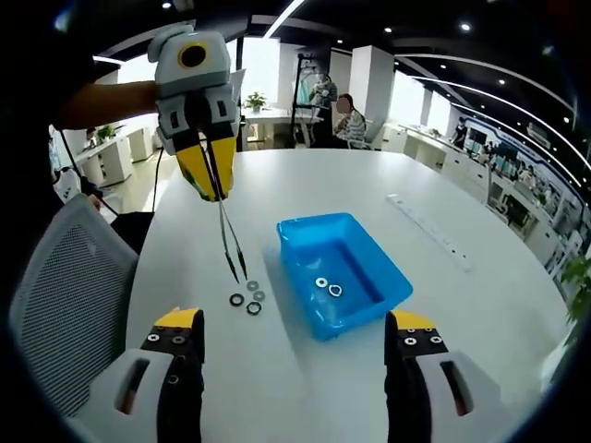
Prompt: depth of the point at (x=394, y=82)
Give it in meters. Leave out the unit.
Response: 3.24

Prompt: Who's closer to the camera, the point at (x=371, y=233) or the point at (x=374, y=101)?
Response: point at (x=371, y=233)

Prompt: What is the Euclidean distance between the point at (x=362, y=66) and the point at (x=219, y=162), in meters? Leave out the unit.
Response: 4.55

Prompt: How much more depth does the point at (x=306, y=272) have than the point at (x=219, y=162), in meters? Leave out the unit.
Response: 0.14

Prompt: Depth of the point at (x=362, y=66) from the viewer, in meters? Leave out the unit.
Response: 2.92

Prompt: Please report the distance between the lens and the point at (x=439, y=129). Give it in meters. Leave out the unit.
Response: 3.93

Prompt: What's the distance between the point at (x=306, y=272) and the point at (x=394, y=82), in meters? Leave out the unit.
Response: 5.10

